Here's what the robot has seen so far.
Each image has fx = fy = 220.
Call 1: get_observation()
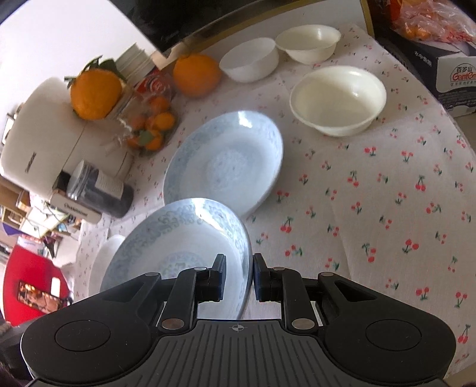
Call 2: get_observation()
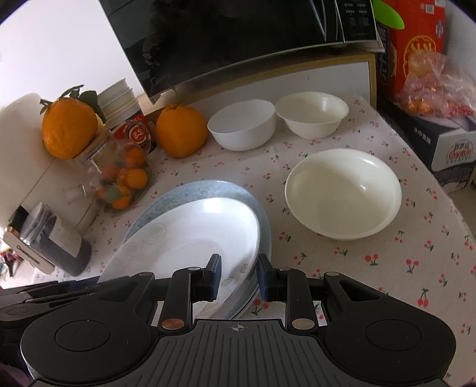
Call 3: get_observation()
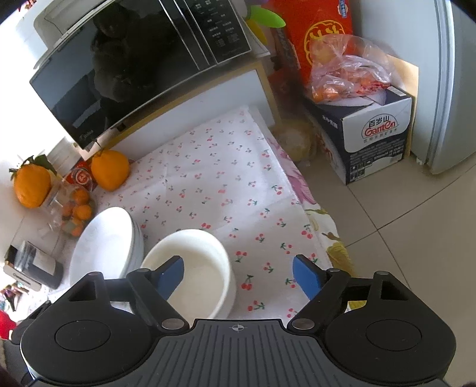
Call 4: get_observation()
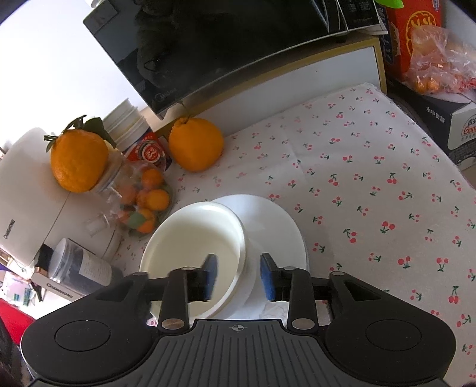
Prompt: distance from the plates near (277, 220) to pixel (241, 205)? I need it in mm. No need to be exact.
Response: Pixel (241, 205) lies at a distance from the plates near (277, 220) of about 47mm.

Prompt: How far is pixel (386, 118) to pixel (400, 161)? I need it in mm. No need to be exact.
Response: The estimated distance from pixel (400, 161) to pixel (386, 118) is 93mm.

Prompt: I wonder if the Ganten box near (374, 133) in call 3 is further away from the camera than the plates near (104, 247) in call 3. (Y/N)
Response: Y

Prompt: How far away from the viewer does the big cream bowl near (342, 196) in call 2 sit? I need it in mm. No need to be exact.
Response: From the look of it, the big cream bowl near (342, 196) in call 2 is 238mm from the camera.

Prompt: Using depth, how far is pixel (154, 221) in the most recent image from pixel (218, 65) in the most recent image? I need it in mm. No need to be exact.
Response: From pixel (154, 221) in the most recent image to pixel (218, 65) in the most recent image it is 277mm.

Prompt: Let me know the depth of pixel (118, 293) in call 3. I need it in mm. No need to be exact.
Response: The distance between the lens and pixel (118, 293) in call 3 is 74mm.

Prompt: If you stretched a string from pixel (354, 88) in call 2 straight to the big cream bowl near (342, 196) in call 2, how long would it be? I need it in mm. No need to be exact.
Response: The real-world distance between pixel (354, 88) in call 2 and the big cream bowl near (342, 196) in call 2 is approximately 314mm.

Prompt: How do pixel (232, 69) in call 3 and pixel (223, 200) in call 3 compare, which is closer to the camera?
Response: Checking pixel (232, 69) in call 3 against pixel (223, 200) in call 3, the one with less depth is pixel (223, 200) in call 3.

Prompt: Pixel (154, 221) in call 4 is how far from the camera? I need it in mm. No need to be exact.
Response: The distance from the camera to pixel (154, 221) in call 4 is 350mm.

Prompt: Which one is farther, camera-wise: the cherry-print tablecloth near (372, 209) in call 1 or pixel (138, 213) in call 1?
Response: From the camera's viewpoint, the farther of the cherry-print tablecloth near (372, 209) in call 1 and pixel (138, 213) in call 1 is pixel (138, 213) in call 1.

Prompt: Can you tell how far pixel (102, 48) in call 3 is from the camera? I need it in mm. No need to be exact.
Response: The distance from the camera to pixel (102, 48) in call 3 is 293mm.

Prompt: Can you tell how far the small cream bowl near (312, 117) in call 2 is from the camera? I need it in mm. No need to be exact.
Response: The camera is separated from the small cream bowl near (312, 117) in call 2 by 348mm.

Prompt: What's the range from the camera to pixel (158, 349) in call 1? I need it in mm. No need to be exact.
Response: The image puts pixel (158, 349) in call 1 at a depth of 45mm.

